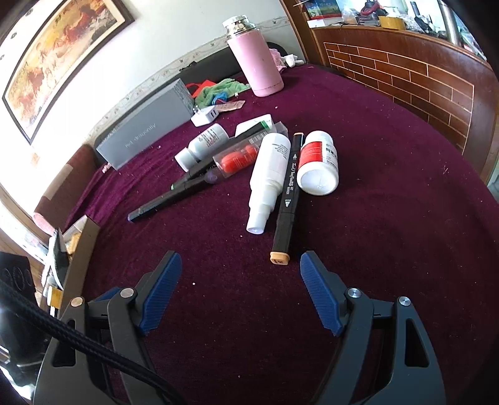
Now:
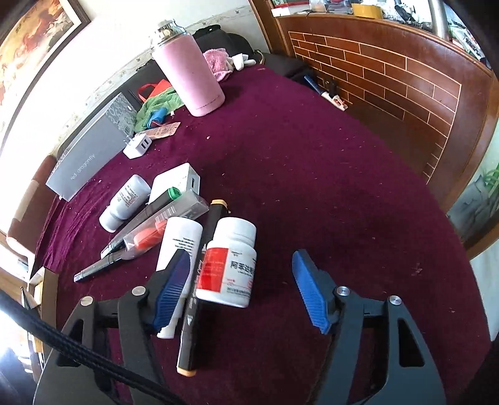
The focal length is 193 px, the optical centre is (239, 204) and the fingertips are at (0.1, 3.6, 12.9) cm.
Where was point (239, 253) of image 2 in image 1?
[329, 145]
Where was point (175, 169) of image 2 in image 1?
[257, 118]
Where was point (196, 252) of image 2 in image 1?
[287, 158]
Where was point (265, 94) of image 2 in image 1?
[319, 82]
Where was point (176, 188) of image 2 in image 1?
[265, 123]
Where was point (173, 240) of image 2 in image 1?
[273, 145]
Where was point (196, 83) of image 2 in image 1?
[264, 68]
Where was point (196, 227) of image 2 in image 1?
[287, 141]
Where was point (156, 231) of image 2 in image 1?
[246, 152]
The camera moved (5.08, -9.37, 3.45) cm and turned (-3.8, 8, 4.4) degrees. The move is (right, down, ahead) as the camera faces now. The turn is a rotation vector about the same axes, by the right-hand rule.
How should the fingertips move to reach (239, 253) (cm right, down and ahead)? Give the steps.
Match in image 1: (329, 145)
Lens distortion: too large to triangulate
Depth by eye: about 11.5 cm
Right of the camera = (x - centre x) * depth / focal length = (239 - 239) * 11.5 / 193 = 0.0 cm
Down from the camera = (y - centre y) * depth / focal length = (253 - 204) * 11.5 / 193 = 2.9 cm
Offset = (right, down, depth) - fingertips = (0.0, 2.9, 11.5) - (0.1, 3.6, 12.9) = (-0.1, -0.7, -1.4) cm
Would the fingertips close on that exact spot? maybe
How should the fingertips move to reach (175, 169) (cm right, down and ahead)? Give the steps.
Match in image 1: (257, 118)
Lens distortion: too large to triangulate
Depth by eye: about 19.6 cm
Right of the camera: about -6.8 cm
Down from the camera: about -3.8 cm
Offset = (right, down, depth) - fingertips = (-6.8, -3.8, 19.6) - (0.1, 3.6, 12.9) = (-6.9, -7.4, 6.7) cm
Would the fingertips close on that exact spot? no
